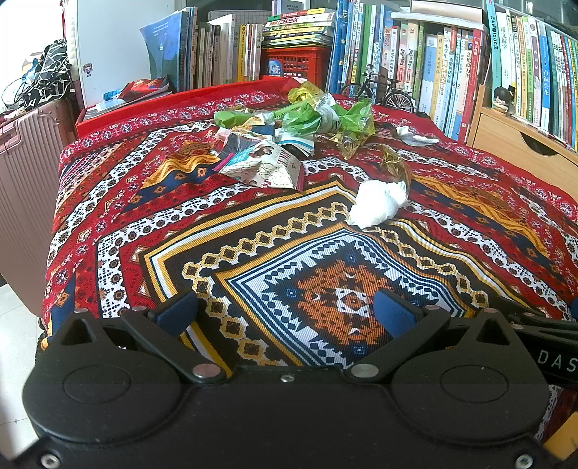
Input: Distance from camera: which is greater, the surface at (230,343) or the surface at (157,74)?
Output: The surface at (157,74)
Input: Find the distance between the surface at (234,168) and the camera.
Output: 22.7 centimeters
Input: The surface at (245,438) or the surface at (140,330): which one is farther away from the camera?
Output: The surface at (140,330)
